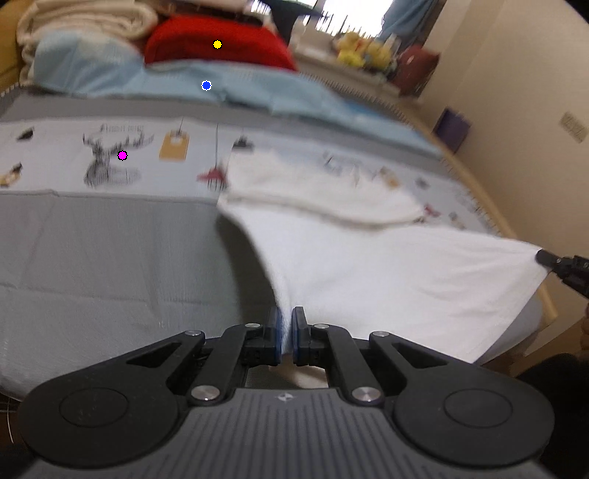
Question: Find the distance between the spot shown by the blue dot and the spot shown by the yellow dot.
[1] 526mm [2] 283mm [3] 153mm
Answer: [3] 153mm

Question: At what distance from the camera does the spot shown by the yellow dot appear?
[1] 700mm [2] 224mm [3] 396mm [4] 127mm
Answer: [1] 700mm

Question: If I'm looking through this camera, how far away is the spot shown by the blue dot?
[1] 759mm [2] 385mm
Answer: [1] 759mm

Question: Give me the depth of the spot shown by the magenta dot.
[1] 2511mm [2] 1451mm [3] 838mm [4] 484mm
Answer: [4] 484mm

